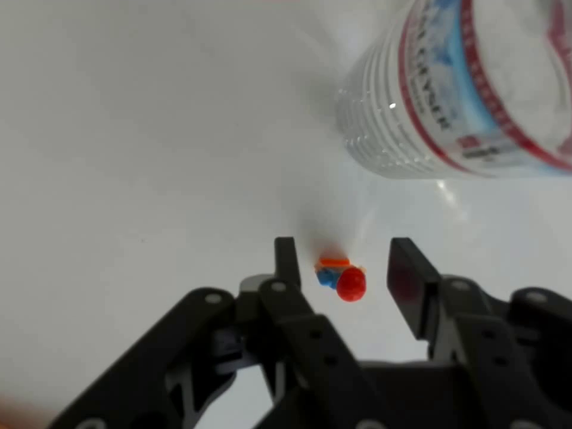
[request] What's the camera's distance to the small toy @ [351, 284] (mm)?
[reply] Roughly 193 millimetres from the viewpoint.
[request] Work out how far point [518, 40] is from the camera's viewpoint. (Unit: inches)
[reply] Maybe 3 inches.
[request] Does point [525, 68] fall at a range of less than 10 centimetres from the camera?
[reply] Yes
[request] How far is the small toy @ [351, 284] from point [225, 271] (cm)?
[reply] Straight line: 6 centimetres.
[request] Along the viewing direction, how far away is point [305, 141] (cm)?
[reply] Approximately 22 centimetres.
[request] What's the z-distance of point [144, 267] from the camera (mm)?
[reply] 215 millimetres, roughly.
